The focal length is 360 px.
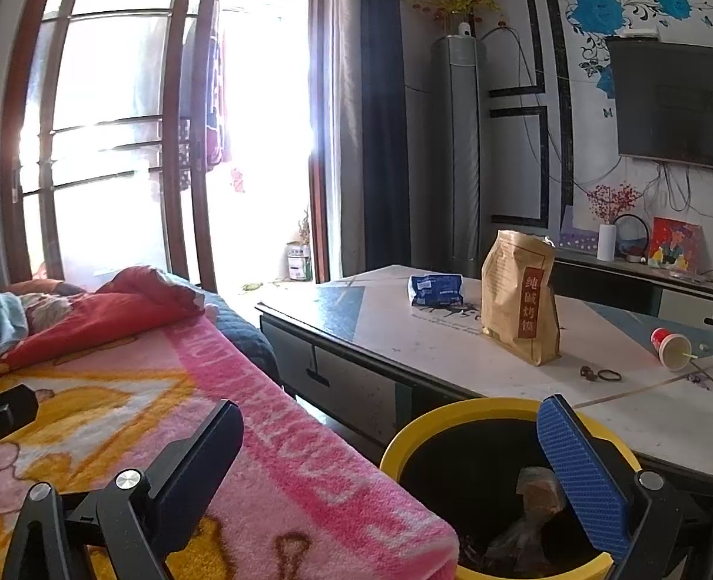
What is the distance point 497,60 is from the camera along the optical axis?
2.039 metres

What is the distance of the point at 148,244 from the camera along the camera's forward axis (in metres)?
1.575

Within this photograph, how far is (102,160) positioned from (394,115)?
1.608 metres

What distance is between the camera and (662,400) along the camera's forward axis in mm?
460

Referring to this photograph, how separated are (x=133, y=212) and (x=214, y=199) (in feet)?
2.968

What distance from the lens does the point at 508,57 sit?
1.968m

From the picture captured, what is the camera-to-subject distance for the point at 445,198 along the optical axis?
7.270 ft

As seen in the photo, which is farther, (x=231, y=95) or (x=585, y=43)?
(x=231, y=95)

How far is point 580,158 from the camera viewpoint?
71.48 inches

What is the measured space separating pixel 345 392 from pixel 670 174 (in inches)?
80.35

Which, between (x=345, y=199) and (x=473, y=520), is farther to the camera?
(x=345, y=199)

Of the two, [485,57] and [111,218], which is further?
[485,57]

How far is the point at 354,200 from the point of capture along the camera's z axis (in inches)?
75.81

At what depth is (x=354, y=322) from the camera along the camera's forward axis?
962mm

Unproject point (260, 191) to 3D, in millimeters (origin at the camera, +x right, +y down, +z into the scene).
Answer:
(-729, -739, 2610)

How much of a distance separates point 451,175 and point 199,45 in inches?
66.06

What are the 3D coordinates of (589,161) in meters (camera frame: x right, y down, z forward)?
(1.383, -0.798, 1.769)
